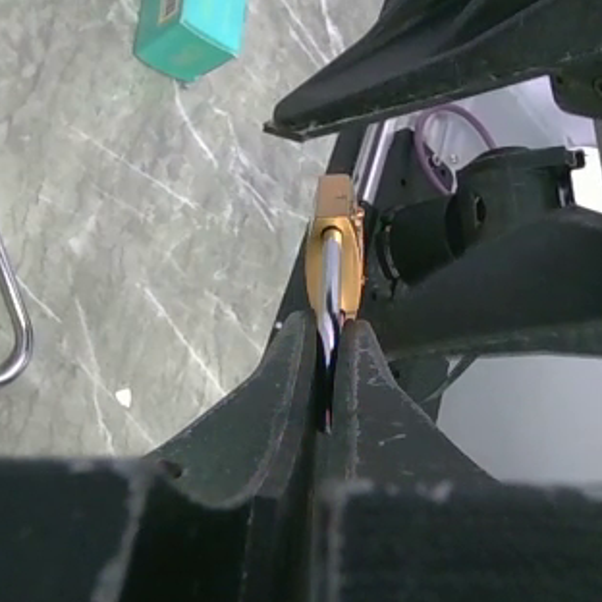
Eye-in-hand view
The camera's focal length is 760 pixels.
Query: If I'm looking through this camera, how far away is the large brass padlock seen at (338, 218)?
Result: From the lens, the large brass padlock seen at (338, 218) is about 16.4 centimetres away.
